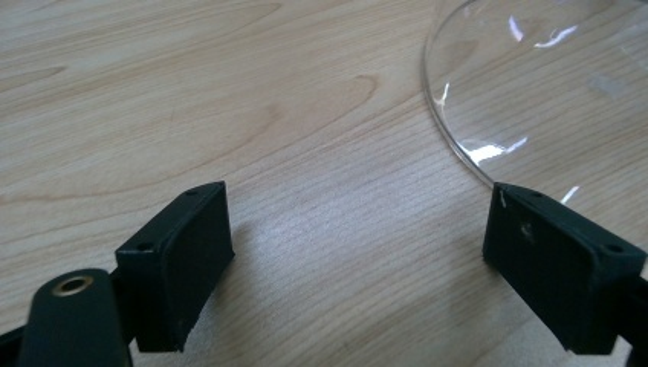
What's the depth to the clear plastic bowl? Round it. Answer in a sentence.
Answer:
The distance from the camera to the clear plastic bowl is 0.13 m.
